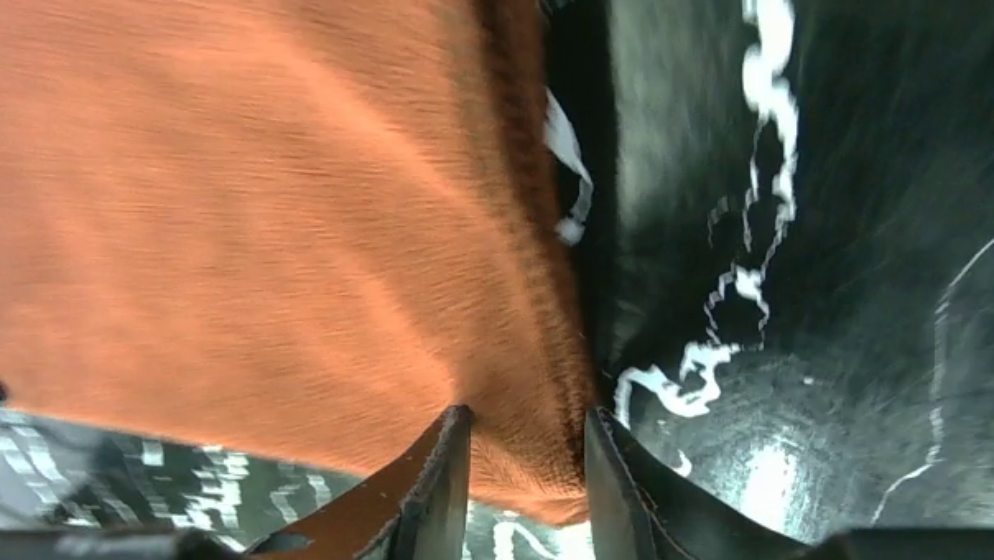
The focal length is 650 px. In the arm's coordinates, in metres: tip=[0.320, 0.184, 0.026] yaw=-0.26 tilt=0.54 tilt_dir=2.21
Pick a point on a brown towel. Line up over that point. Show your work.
Brown towel: at (280, 246)
Where the gripper would land: (541, 403)
Error right in the picture ≈ -0.074 m
Error up in the picture ≈ 0.029 m
Picture right, in the arm's axes = (cos(yaw), sin(yaw)) = (cos(-0.26), sin(-0.26)) = (0.966, -0.257)
Picture up, in the arm's axes = (-sin(yaw), cos(yaw)) = (0.257, 0.966)
Move = error right × picture right + error up × picture up = -0.074 × (0.966, -0.257) + 0.029 × (0.257, 0.966) = (-0.064, 0.047) m
Goal = tip + move = (0.320, 0.184) + (-0.064, 0.047) = (0.256, 0.231) m
Length of the move = √((-0.064)² + 0.047²) = 0.079 m
Lined up before moving (within 0.02 m)? 0.079 ≥ 0.02, so no
